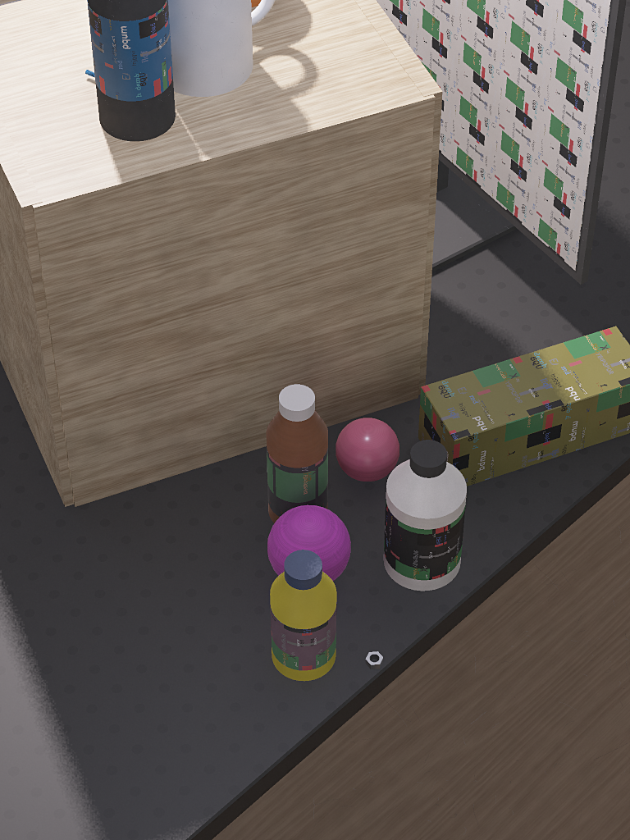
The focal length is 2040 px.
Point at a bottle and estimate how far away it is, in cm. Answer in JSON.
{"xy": [303, 618], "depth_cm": 161.2}
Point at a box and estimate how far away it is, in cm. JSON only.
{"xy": [531, 406], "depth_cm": 178.4}
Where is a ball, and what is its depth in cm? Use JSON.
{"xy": [311, 536], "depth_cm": 169.0}
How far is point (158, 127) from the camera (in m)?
1.58
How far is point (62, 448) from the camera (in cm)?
174.3
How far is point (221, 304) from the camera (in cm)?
169.1
